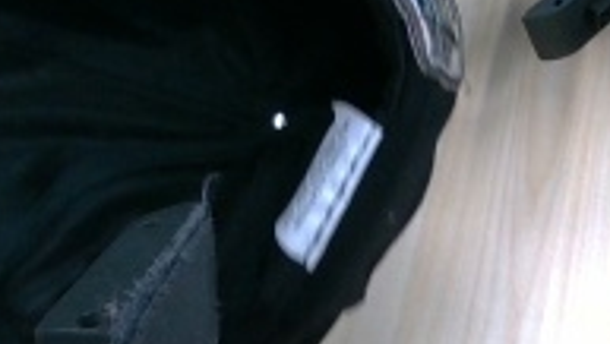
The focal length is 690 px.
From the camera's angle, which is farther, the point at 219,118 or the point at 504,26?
the point at 504,26

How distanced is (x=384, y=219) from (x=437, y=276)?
111mm

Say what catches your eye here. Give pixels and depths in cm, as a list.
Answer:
- white sewn label (327, 184): 12.9 cm

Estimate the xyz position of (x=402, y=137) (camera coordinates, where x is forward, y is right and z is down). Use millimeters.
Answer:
(124, 18, -6)

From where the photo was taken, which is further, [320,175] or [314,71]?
[314,71]

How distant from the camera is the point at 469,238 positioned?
244 millimetres

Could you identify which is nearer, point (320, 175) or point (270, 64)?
point (320, 175)

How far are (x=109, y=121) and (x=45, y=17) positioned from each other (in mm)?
41

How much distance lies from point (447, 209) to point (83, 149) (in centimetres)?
13.3

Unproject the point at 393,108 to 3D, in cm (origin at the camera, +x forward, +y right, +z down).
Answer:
(12.4, 1.6, -1.1)

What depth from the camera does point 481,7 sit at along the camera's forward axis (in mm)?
328

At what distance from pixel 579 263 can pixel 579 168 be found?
0.05m

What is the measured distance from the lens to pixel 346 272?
0.440ft

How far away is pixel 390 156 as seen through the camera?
0.12 metres

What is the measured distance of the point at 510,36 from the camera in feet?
1.04

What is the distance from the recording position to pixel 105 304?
7.4 centimetres

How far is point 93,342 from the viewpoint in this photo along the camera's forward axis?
69 mm

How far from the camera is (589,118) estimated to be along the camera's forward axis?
0.932ft
